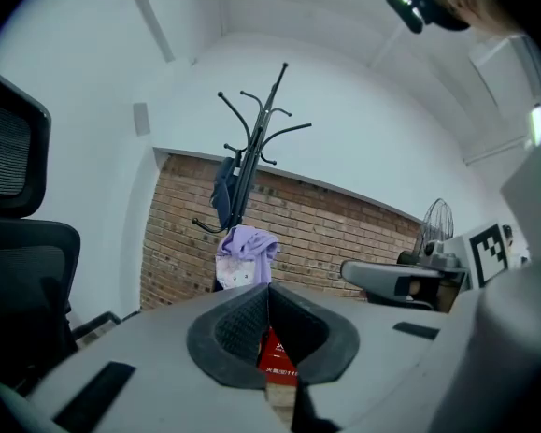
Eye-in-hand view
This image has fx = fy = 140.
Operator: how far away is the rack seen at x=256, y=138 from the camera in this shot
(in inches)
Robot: Somewhere near 16.3 in.
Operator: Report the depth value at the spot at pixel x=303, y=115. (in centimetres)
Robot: I'd estimate 82.7 cm.
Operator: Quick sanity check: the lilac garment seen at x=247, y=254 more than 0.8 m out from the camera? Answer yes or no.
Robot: no
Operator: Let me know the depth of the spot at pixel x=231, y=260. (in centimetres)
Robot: It's about 41.0 cm away.
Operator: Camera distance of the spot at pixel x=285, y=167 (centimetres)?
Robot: Its depth is about 79.6 cm.
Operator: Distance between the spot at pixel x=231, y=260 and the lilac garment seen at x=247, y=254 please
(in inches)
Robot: Looks like 2.2 in.
